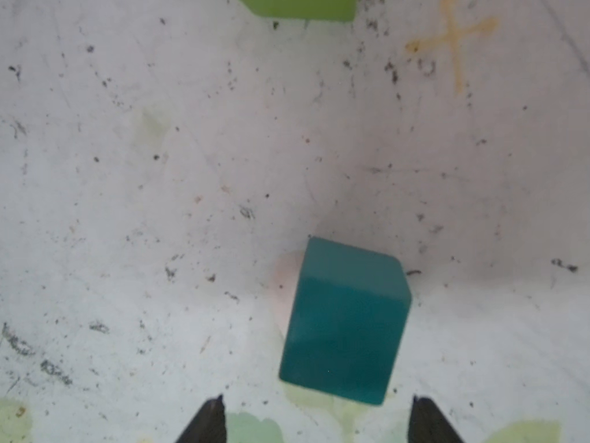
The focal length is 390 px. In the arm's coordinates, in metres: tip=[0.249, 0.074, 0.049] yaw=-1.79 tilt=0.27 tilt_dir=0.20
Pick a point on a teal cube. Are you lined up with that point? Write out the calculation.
Teal cube: at (344, 318)
Spot straight below the gripper: (317, 387)
Offset right in the picture ≈ 0.007 m
Offset up in the picture ≈ 0.020 m
Picture right, in the arm's axes = (cos(yaw), sin(yaw)) = (cos(-1.79), sin(-1.79)) = (-0.217, -0.976)
Picture up, in the arm's axes = (-sin(yaw), cos(yaw)) = (0.976, -0.217)
Move = offset right × picture right + offset up × picture up = 0.007 × (-0.217, -0.976) + 0.020 × (0.976, -0.217) = (0.018, -0.011) m
Goal = tip + move = (0.249, 0.074) + (0.018, -0.011) = (0.267, 0.063) m
Length of the move = √(0.018² + (-0.011)²) = 0.021 m
Lined up (within 0.02 m)? 0.021 ≥ 0.02, so no
